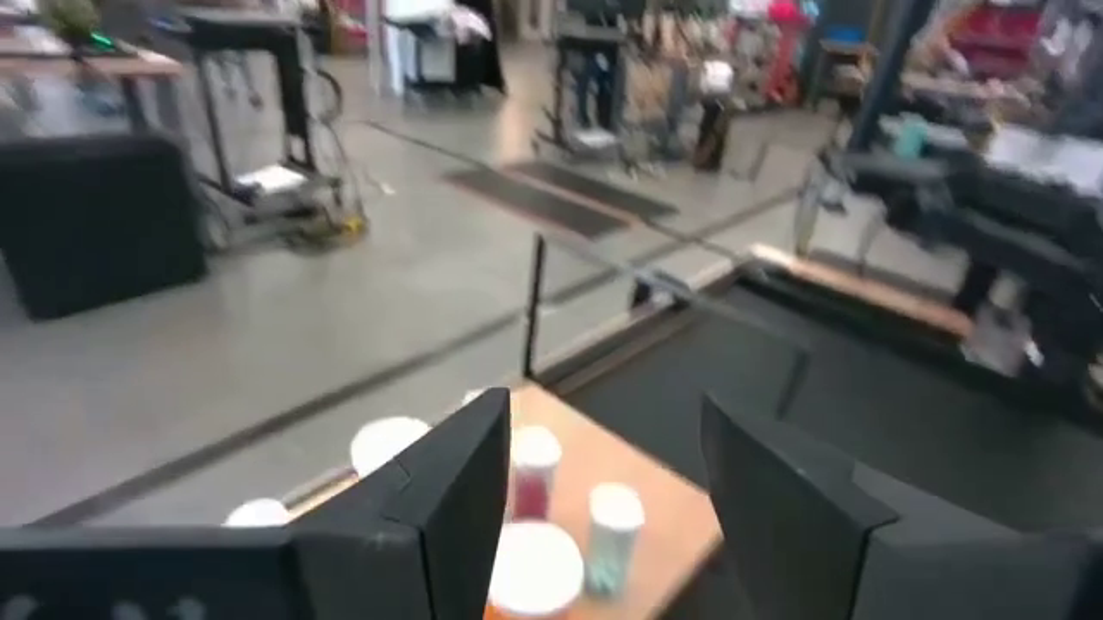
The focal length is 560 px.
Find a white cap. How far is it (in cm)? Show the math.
Location: (385, 438)
Endpoints: (352, 461), (409, 419)
Size in pixels = sqrt((409 - 352)^2 + (461 - 419)^2) = 71 px
Real size: about 4.0 cm
Depth = focal length * real size / size in pixels = 560 * 4.0 / 71 = 31.5 cm
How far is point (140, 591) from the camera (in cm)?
3.6
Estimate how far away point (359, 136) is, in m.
4.48
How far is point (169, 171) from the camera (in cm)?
216.3
